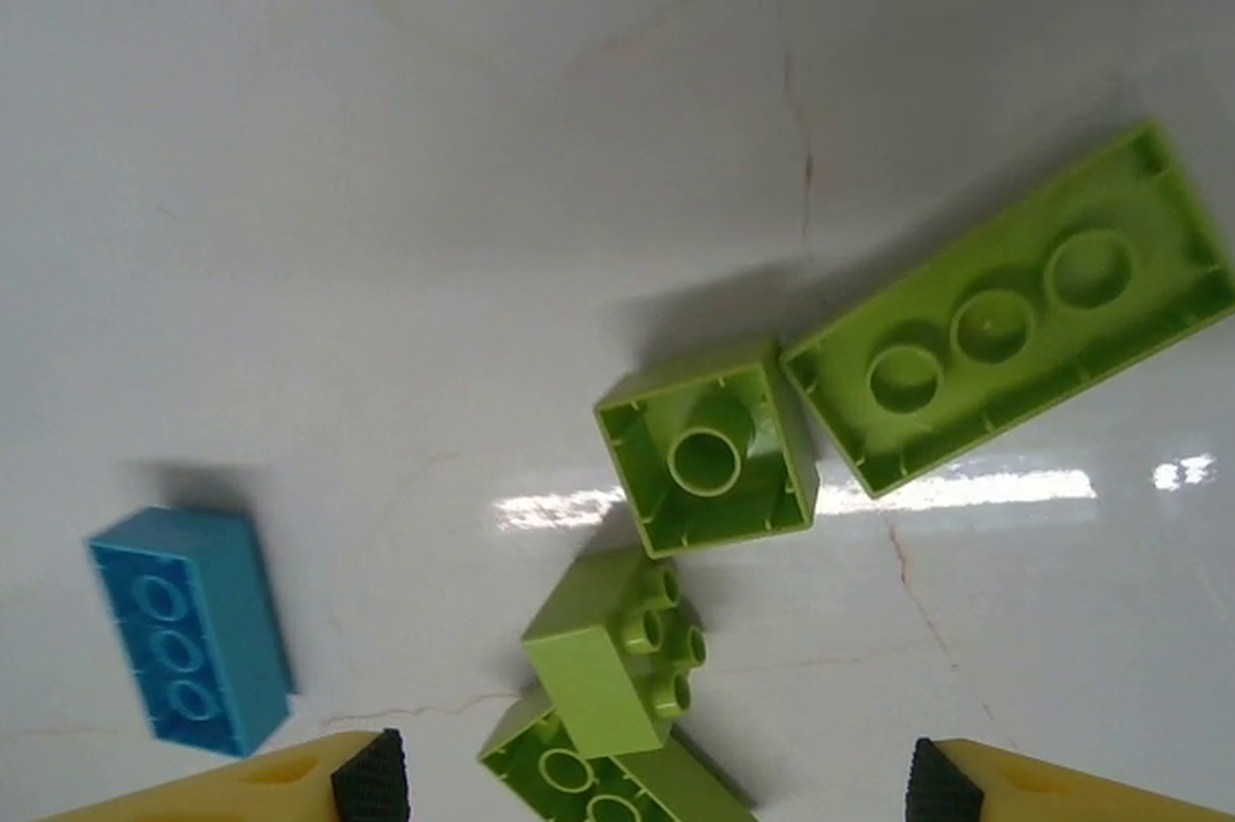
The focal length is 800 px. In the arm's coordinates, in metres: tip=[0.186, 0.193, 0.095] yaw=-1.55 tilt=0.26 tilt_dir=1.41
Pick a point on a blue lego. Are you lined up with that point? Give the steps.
Blue lego: at (188, 627)
Spot straight below the gripper: (740, 548)
Gap right in the image ≈ -0.139 m
Gap up in the image ≈ -0.045 m
Image right, in the arm's axes = (cos(yaw), sin(yaw)) = (cos(-1.55), sin(-1.55)) = (0.021, -1.000)
Image up, in the arm's axes = (-sin(yaw), cos(yaw)) = (1.000, 0.021)
Move = gap right · image right + gap up · image up = -0.139 · (0.021, -1.000) + (-0.045) · (1.000, 0.021) = (-0.048, 0.138) m
Goal = tip + move = (0.186, 0.193) + (-0.048, 0.138) = (0.138, 0.331) m
Length of the move = √((-0.048)² + 0.138²) = 0.146 m
Lined up (within 0.02 m)? 0.146 ≥ 0.02, so no
